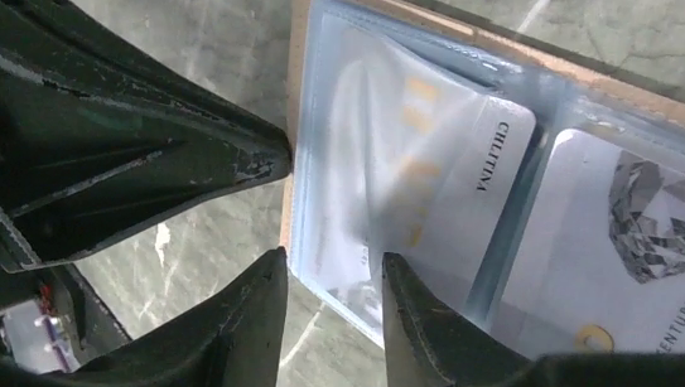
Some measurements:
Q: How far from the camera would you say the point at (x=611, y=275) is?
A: Roughly 11 centimeters.
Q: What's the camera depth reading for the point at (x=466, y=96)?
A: Roughly 12 centimeters.
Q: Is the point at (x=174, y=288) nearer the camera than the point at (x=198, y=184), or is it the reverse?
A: The point at (x=198, y=184).
